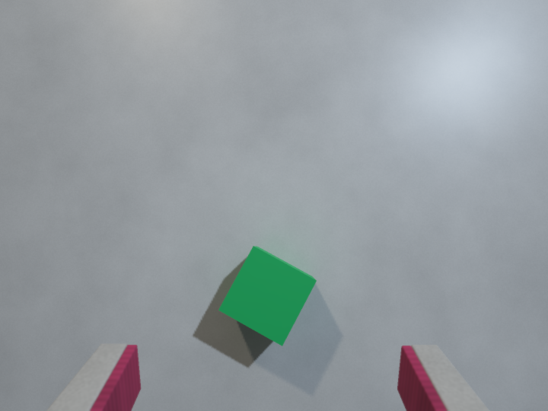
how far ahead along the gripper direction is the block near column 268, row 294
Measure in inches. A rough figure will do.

4

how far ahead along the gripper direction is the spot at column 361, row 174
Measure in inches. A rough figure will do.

6

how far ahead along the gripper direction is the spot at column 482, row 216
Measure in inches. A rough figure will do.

5

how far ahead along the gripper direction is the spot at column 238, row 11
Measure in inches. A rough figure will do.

7

